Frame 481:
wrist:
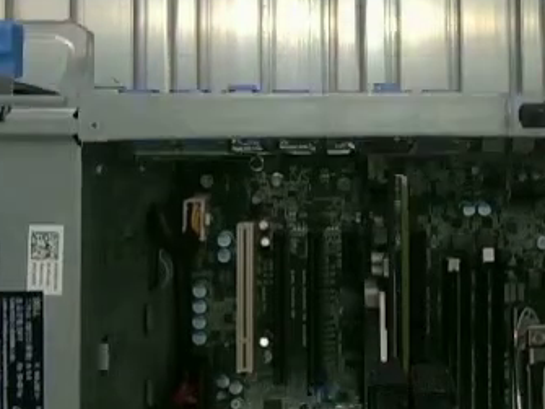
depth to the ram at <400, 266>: 38.5 cm
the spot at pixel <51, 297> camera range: 25.4 cm
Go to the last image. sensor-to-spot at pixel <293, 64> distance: 40.4 cm
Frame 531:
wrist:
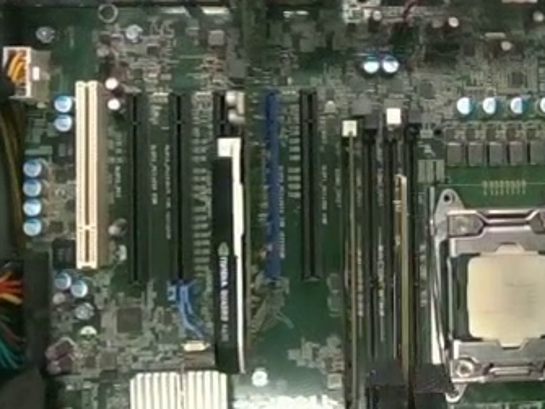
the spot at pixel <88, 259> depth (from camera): 30.9 cm
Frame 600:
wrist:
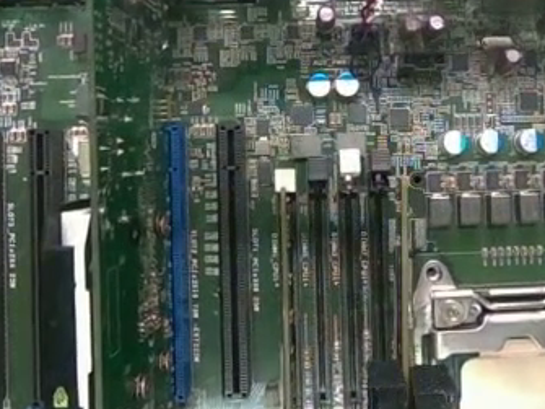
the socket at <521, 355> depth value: 21.4 cm
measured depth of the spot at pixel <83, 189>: 22.8 cm
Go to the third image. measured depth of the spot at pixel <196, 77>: 22.4 cm
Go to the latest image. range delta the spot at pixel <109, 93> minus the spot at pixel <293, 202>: -5.7 cm
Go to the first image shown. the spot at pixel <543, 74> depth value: 38.9 cm
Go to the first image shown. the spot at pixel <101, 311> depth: 27.6 cm
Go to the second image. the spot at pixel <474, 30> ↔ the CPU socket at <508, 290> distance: 12.9 cm
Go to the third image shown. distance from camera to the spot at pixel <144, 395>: 18.7 cm
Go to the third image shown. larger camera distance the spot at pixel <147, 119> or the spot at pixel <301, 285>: The spot at pixel <301, 285>
